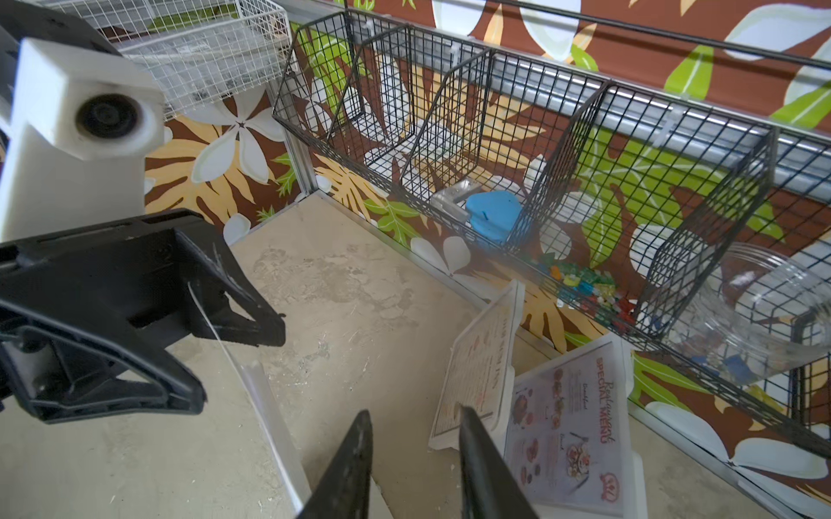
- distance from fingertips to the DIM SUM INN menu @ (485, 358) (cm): 27.1
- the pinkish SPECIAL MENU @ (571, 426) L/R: right
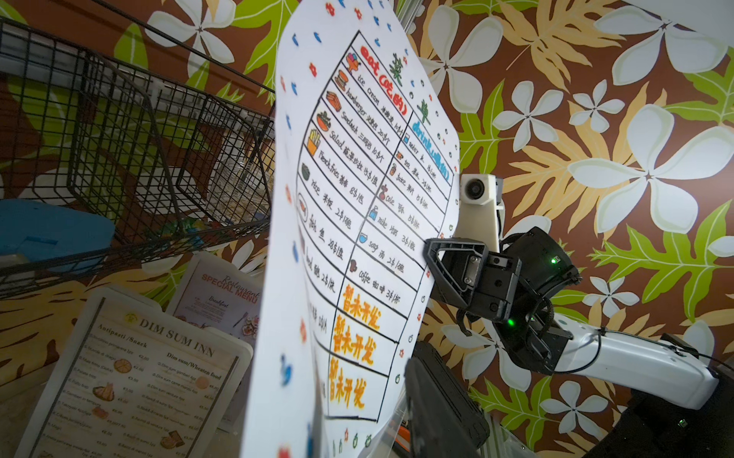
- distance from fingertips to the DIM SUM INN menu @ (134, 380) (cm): 31.4
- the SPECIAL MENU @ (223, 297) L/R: left
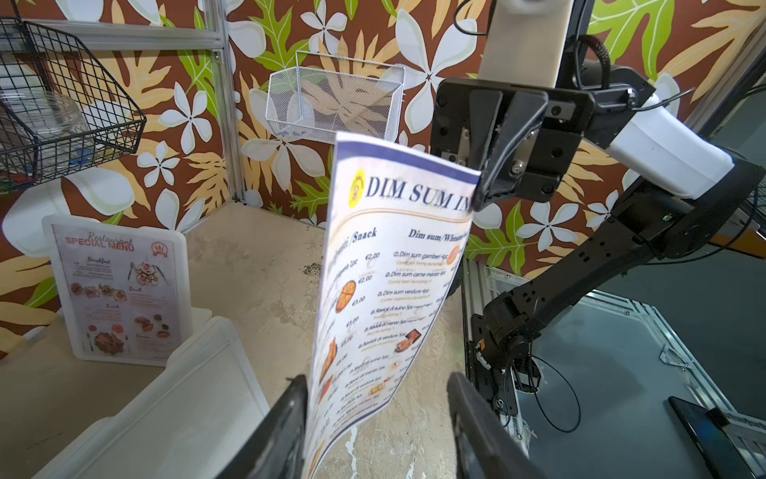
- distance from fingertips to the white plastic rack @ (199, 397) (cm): 27.7
